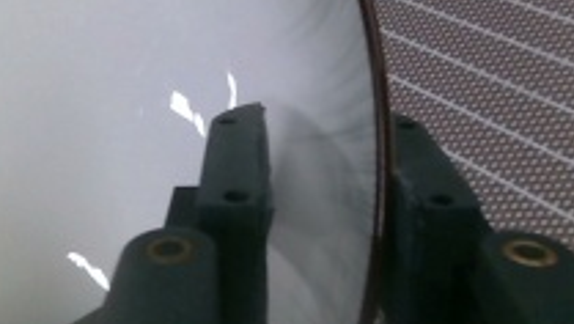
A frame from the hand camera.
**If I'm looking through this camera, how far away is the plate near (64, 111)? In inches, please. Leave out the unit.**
5.9

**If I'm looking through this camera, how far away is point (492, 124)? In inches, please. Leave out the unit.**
6.3

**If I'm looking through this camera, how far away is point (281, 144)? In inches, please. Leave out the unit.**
4.0

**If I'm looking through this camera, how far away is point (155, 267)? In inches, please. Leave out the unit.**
2.6

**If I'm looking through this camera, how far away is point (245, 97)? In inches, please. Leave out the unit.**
4.4

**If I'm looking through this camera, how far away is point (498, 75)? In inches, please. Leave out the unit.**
6.5

